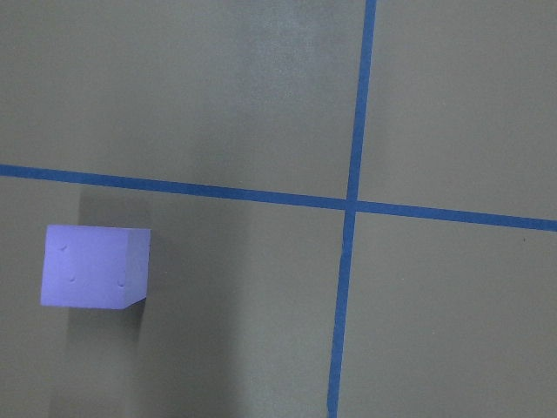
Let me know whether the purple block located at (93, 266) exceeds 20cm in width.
no

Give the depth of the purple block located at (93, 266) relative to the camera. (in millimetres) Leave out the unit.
300

